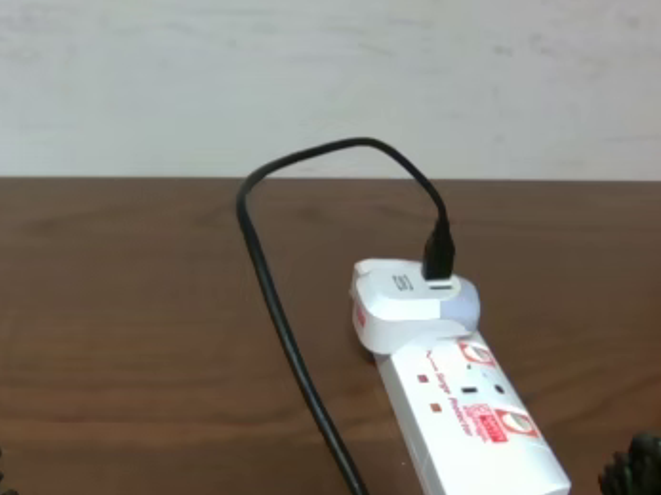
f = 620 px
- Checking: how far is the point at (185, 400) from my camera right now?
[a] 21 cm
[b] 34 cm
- [b] 34 cm
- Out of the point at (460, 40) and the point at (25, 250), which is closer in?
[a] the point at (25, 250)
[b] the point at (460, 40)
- [a] the point at (25, 250)
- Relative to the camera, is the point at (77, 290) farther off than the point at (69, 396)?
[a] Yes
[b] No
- [a] Yes
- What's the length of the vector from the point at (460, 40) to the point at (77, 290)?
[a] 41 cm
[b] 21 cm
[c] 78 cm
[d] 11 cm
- [a] 41 cm
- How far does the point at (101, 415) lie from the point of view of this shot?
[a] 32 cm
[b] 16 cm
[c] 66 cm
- [a] 32 cm
